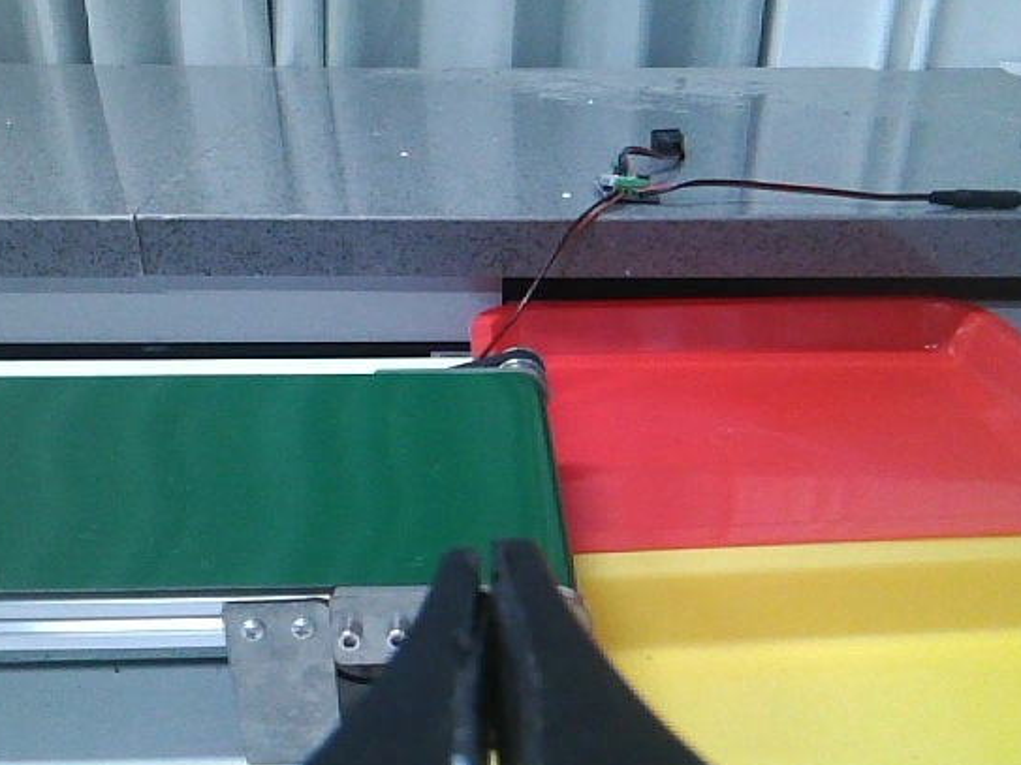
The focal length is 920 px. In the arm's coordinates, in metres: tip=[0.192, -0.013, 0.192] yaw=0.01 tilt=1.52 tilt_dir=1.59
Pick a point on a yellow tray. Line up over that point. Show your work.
Yellow tray: pixel (863, 690)
Where the gripper would land: below the picture
Gap right in the picture ≈ 0.130 m
Gap up in the picture ≈ 0.174 m
Picture right, in the arm's axes = (cos(yaw), sin(yaw)) = (cos(0.01), sin(0.01)) = (1.000, 0.010)
Picture up, in the arm's axes = (-sin(yaw), cos(yaw)) = (-0.010, 1.000)
Move = gap right × picture right + gap up × picture up = 0.130 × (1.000, 0.010) + 0.174 × (-0.010, 1.000) = (0.128, 0.175) m
Target = tip + move = (0.192, -0.013) + (0.128, 0.175) = (0.320, 0.162) m
Length of the move = √(0.128² + 0.175²) = 0.217 m
Already lined up (within 0.02 m)? 0.217 ≥ 0.02, so no
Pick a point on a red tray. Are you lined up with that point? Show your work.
Red tray: pixel (788, 425)
Where the gripper would land: below the picture
Gap right in the picture ≈ 0.161 m
Gap up in the picture ≈ 0.373 m
Picture right, in the arm's axes = (cos(yaw), sin(yaw)) = (cos(0.01), sin(0.01)) = (1.000, 0.010)
Picture up, in the arm's axes = (-sin(yaw), cos(yaw)) = (-0.010, 1.000)
Move = gap right × picture right + gap up × picture up = 0.161 × (1.000, 0.010) + 0.373 × (-0.010, 1.000) = (0.157, 0.375) m
Target = tip + move = (0.192, -0.013) + (0.157, 0.375) = (0.349, 0.362) m
Length of the move = √(0.157² + 0.375²) = 0.407 m
Lined up (within 0.02 m)? 0.407 ≥ 0.02, so no
